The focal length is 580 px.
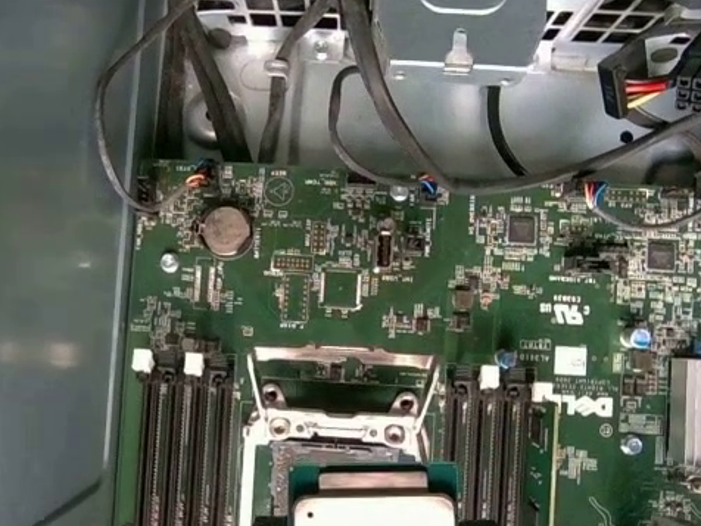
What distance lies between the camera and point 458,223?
246 mm

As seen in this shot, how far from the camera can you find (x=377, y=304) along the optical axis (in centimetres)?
24.2

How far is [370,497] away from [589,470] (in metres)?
0.14

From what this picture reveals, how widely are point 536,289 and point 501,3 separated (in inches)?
4.64

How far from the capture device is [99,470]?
22.3 cm

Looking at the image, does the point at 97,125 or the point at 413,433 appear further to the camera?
the point at 413,433

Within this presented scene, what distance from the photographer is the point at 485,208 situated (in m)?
0.25

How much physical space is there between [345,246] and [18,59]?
134 millimetres

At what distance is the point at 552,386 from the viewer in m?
0.24

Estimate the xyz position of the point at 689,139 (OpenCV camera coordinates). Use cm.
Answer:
(13.6, -5.0, 24.0)

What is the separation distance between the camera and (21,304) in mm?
164

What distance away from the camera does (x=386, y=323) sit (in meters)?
0.24

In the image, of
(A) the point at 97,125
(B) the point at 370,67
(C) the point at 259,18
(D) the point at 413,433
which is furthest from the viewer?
(C) the point at 259,18

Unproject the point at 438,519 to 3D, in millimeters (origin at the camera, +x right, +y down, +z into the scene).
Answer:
(21, 62, 139)

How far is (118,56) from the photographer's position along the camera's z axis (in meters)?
0.23

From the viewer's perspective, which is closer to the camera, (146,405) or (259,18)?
(146,405)

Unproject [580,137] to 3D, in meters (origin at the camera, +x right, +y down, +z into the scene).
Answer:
(0.102, -0.055, 0.264)

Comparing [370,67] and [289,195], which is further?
[289,195]

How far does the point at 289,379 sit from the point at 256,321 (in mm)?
27

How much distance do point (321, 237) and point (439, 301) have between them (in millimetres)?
56

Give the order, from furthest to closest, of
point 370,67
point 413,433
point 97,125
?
point 413,433 > point 97,125 > point 370,67

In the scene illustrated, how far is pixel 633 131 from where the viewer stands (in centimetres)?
26.4

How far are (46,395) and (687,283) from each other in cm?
24.8
